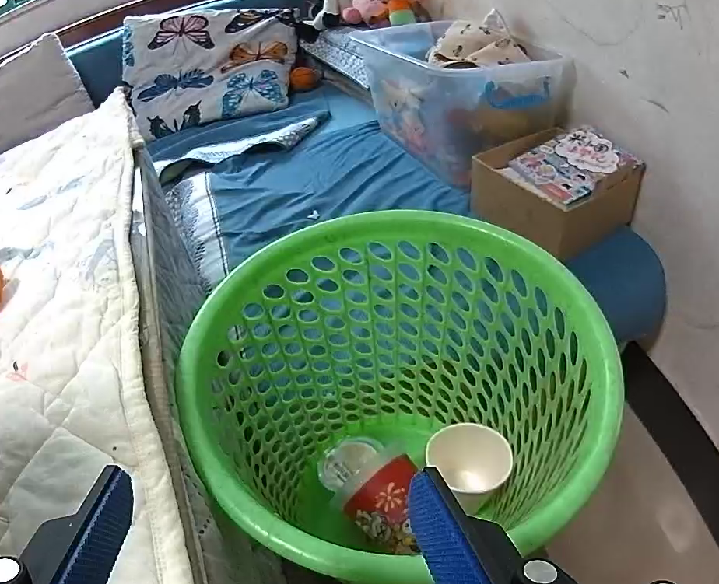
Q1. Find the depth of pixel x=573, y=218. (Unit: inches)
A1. About 27.2in

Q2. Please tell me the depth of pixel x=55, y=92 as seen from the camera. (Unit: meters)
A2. About 1.264m

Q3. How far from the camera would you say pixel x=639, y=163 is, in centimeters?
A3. About 73.2cm

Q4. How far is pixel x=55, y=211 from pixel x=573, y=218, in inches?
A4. About 27.1in

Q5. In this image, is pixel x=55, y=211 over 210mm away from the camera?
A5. Yep

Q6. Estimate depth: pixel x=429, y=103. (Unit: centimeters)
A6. About 86.1cm

